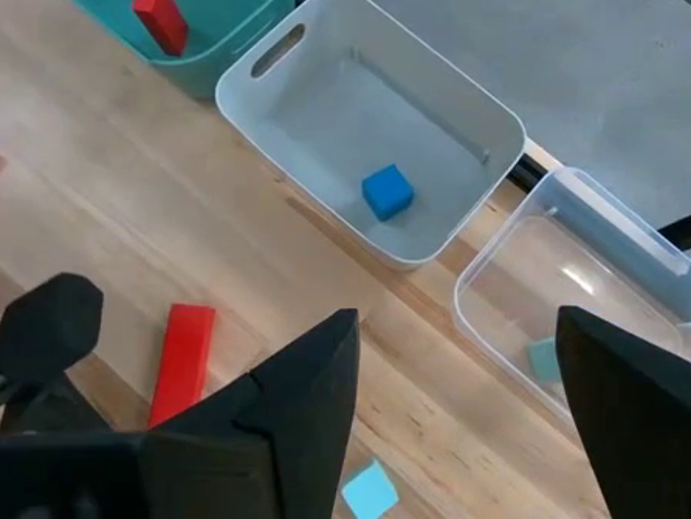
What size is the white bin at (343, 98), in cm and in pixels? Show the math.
Real span ≈ 21.4 cm
Edges: (270, 33), (475, 209)
Span in pixels = √((475 - 270)² + (209 - 33)²) = 270 px
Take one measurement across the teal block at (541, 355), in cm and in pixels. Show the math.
Real span ≈ 3.2 cm
Edges: (539, 341), (547, 381)
Span in pixels = √((547 - 539)² + (381 - 341)²) = 41 px
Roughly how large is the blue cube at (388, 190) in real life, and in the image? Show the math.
Real span ≈ 3.6 cm
Edges: (368, 204), (406, 180)
Span in pixels = √((406 - 368)² + (204 - 180)²) = 45 px
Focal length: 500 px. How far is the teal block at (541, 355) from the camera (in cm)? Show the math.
Depth = focal length × real span / span in pixels = 500 × 3.2 / 41 = 39.0 cm
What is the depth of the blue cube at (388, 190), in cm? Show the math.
Depth = focal length × real span / span in pixels = 500 × 3.6 / 45 = 40.0 cm
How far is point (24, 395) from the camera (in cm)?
27.1
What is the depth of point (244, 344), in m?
0.387
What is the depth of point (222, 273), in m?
0.399
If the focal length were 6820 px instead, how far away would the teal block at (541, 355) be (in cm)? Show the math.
Depth = focal length × real span / span in pixels = 6820 × 3.2 / 41 = 532.3 cm
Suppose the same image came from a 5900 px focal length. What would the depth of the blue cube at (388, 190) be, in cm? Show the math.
Depth = focal length × real span / span in pixels = 5900 × 3.6 / 45 = 472.0 cm
